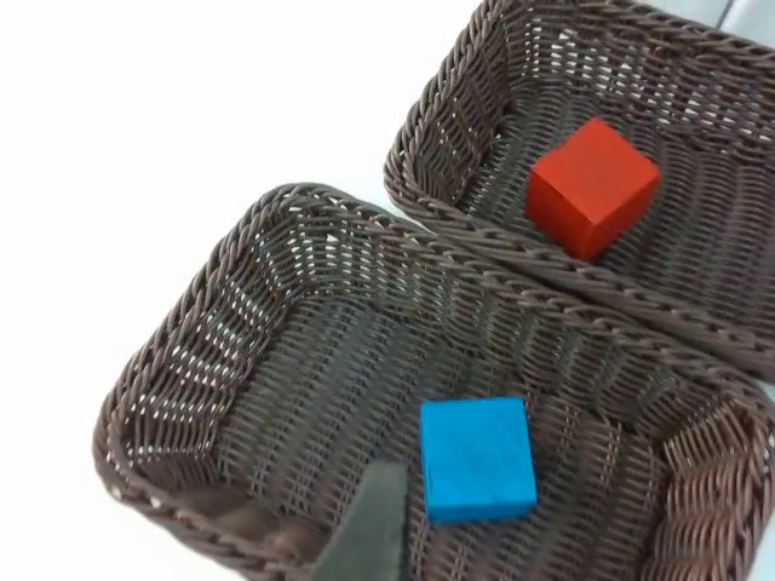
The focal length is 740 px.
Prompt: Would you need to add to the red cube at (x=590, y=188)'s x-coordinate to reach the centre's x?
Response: No.

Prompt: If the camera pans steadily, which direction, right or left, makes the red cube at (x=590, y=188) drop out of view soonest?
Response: Left.

